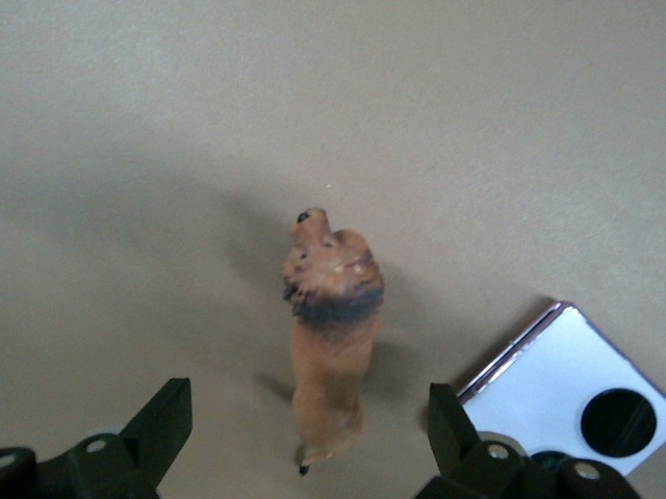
In reality, the lion @ (334,281) is 2.8 cm wide.
